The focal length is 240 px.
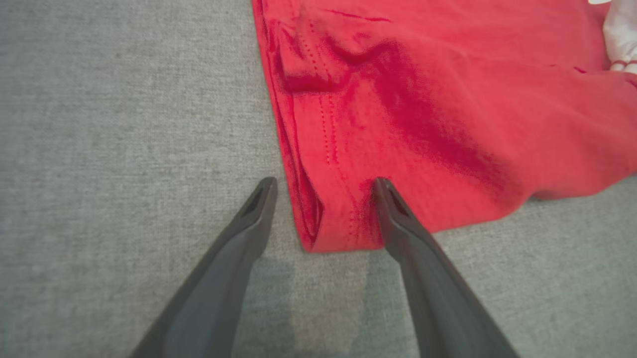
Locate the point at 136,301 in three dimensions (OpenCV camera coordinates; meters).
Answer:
(-0.058, 0.042, 0.075)

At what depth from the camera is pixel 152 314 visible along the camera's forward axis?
0.246ft

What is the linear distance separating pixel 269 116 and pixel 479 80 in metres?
0.114

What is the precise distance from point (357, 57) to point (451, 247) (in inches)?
3.66

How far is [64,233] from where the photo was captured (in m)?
0.075

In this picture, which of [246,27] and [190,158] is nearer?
[190,158]

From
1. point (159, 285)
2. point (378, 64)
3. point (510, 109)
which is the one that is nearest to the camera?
point (159, 285)

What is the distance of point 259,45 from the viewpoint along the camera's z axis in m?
0.114

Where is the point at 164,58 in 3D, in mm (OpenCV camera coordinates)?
(-65, -48, 102)

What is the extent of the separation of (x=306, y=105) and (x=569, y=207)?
15.9 centimetres

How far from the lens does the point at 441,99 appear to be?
10.0 centimetres

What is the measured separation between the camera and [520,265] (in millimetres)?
113

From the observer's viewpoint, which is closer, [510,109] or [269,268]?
[269,268]

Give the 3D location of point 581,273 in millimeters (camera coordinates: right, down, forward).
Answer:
(141, 55, 122)

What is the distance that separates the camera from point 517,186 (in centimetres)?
10.5

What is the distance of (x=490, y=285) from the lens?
0.349 ft

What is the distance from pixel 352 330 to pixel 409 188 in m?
0.060

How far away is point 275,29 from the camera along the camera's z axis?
0.111m

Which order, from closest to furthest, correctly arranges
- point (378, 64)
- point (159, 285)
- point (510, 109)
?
point (159, 285), point (378, 64), point (510, 109)

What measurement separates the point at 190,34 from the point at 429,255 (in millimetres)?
131

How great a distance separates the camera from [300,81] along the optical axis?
0.101 m

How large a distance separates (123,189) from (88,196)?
0.011 metres

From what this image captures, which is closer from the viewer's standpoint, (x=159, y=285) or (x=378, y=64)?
(x=159, y=285)
